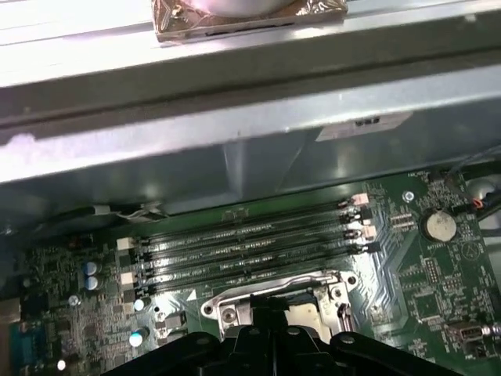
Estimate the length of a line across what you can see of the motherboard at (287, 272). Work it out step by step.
True size ≈ 30.8 cm
Edges: (28, 273), (492, 272)
Size in pixels = sqrt((492 - 28)^2 + (273 - 272)^2) = 464 px
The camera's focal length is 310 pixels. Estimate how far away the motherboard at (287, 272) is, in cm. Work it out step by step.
Distance = focal length * true size / size in pixels = 310 * 30.8 / 464 = 20.6 cm
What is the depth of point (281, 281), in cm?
20.0
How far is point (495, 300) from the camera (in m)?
0.204
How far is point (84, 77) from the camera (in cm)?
6.1
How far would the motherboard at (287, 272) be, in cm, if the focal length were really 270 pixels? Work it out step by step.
Distance = focal length * true size / size in pixels = 270 * 30.8 / 464 = 17.9 cm
